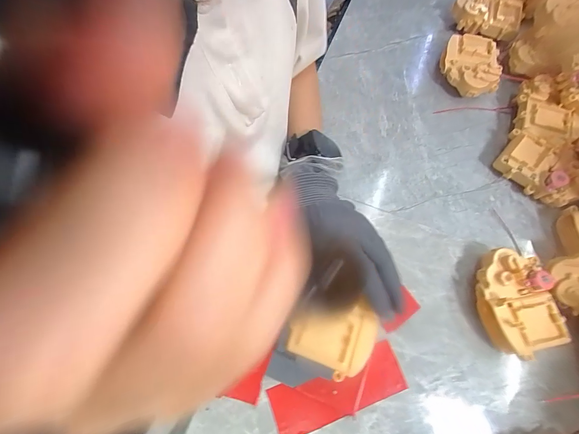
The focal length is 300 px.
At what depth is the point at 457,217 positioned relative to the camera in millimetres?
369

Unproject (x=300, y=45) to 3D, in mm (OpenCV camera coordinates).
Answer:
(11, -166, 288)

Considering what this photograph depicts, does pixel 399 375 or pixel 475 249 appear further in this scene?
pixel 475 249

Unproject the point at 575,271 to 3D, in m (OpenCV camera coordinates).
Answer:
(0.272, 0.052, 0.283)

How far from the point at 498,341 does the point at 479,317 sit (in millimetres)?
25

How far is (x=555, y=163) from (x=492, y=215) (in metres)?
0.085

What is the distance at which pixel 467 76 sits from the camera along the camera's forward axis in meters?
0.390

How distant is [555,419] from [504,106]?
364 millimetres

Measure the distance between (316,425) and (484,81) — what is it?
1.458 ft

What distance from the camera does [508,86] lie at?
1.356ft

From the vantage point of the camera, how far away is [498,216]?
13.89 inches

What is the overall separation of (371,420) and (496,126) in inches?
15.27

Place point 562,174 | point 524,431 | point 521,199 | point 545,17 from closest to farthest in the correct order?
point 524,431 < point 562,174 < point 521,199 < point 545,17

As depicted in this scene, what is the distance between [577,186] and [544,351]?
0.182m

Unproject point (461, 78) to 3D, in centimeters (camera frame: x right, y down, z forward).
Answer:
(22.8, -18.4, 39.2)

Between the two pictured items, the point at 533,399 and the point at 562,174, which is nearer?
the point at 533,399

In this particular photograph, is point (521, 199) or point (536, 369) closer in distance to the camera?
point (536, 369)

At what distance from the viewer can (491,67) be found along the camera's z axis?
390 millimetres

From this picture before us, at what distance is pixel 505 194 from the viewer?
0.361m

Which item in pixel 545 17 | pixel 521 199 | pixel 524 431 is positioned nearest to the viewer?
pixel 524 431

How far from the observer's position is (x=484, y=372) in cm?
29.0

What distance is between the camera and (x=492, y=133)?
395 millimetres

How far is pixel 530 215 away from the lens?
34.9 cm
